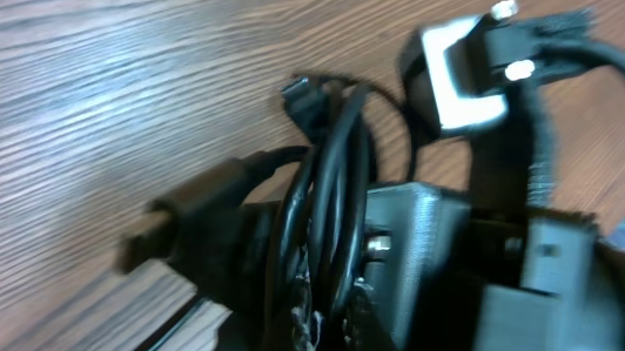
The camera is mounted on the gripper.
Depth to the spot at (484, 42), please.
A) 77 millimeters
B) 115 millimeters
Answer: B
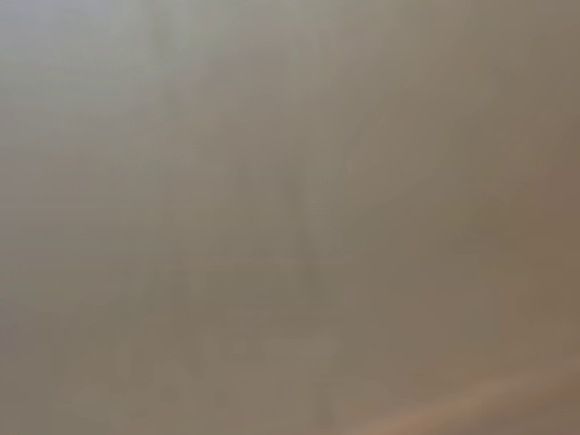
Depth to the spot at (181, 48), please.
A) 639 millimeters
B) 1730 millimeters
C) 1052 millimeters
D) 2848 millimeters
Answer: A
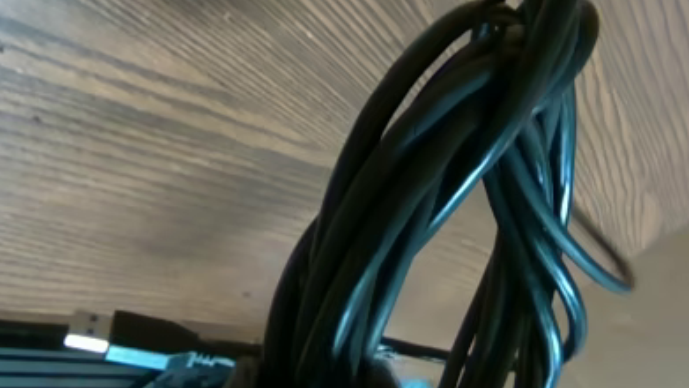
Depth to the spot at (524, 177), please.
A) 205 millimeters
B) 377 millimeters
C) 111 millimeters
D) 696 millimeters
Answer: C
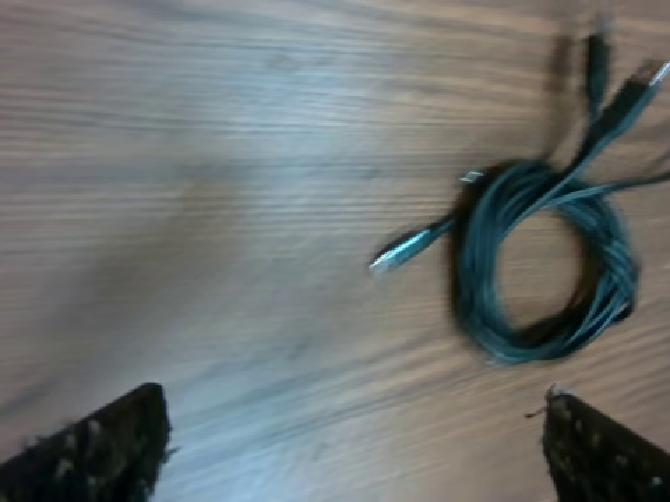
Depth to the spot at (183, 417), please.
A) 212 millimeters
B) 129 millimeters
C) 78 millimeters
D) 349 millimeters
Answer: A
